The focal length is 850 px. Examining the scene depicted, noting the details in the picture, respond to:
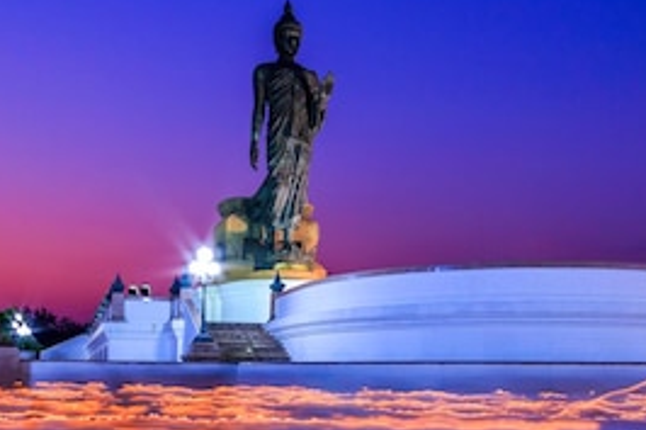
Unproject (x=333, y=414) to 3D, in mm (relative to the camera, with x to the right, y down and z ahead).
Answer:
(208, 3956, 16464)

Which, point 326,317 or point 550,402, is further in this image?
point 326,317

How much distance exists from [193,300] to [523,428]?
70.5 feet

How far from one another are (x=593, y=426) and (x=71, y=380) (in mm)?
14201

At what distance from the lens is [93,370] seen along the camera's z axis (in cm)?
2205

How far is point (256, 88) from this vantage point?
39473 millimetres

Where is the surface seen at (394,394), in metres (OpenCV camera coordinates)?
(1.47, 3.74, 17.34)

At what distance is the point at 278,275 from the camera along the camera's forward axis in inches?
1319

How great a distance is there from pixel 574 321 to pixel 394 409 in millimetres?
8506

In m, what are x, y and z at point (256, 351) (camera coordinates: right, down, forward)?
(-2.35, 4.79, 29.17)

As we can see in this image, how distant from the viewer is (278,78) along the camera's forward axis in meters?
39.1

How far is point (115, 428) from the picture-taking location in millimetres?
14721

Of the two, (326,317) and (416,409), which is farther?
(326,317)

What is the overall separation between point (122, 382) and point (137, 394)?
1329 mm

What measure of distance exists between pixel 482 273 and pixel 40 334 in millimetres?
62348

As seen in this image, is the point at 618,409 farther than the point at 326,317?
No

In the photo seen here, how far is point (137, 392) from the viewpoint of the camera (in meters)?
20.2

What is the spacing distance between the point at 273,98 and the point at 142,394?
21.4 m

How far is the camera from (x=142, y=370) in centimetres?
2130

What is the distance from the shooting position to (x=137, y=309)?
33.5 meters

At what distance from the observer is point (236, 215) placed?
4074cm
